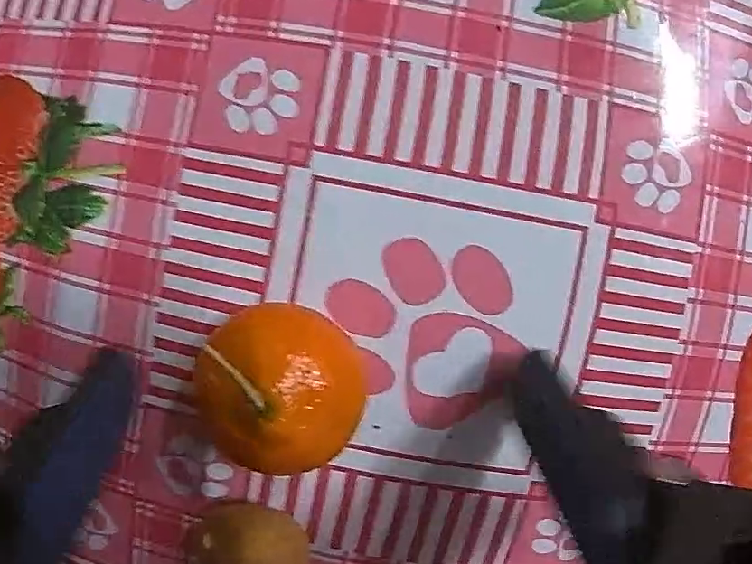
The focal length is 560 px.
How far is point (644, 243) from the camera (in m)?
0.116
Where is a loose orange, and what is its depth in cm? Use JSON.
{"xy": [278, 387], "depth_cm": 9.5}
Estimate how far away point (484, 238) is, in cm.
12.1
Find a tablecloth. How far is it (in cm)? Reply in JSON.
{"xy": [406, 91], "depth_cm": 12.4}
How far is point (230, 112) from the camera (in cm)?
12.8
